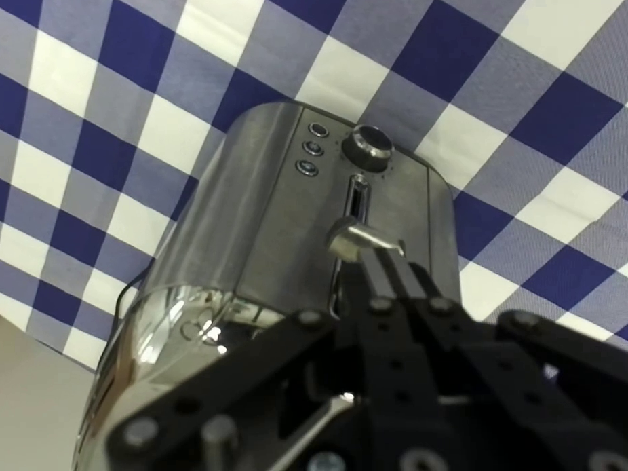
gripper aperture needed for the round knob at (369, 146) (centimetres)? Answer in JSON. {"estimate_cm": 2.6}
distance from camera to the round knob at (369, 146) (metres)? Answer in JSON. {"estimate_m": 0.260}
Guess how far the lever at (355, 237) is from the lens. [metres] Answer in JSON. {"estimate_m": 0.187}
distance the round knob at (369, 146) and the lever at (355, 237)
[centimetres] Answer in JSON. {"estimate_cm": 8.9}
